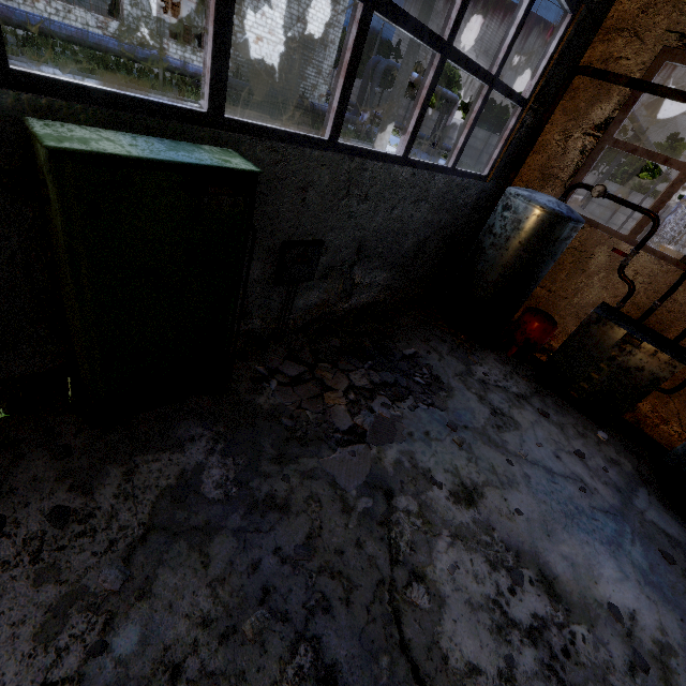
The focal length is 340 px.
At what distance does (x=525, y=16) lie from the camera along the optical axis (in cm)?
435

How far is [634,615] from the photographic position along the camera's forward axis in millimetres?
3551

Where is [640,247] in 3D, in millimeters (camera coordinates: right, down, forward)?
(4820, -1555, 5559)

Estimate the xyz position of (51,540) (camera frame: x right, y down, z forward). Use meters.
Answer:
(-2.16, 1.47, 2.54)

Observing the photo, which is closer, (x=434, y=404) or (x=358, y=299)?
(x=434, y=404)

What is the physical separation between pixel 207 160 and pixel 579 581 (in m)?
5.34

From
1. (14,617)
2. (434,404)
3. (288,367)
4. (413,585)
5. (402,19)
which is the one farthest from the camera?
(434,404)

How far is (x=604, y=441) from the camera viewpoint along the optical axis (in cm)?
580

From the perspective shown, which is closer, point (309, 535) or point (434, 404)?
point (309, 535)

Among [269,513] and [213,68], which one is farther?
[269,513]

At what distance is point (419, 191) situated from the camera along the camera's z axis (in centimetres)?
514

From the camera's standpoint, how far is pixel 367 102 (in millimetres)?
26703

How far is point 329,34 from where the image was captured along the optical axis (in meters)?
25.8

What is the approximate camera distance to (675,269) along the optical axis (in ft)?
18.5

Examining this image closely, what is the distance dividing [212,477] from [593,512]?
4.75 meters

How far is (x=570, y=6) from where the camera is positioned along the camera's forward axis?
4812mm

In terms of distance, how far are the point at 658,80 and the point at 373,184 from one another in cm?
10864

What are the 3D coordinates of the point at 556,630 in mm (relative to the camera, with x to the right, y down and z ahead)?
(1991, 2679, 3193)

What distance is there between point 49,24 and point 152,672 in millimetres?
22153

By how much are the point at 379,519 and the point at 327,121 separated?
4.09 meters

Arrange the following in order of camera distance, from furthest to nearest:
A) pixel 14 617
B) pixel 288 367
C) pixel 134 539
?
pixel 288 367, pixel 134 539, pixel 14 617

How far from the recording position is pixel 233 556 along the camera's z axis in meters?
2.83

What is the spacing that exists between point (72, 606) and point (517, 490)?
14.8ft
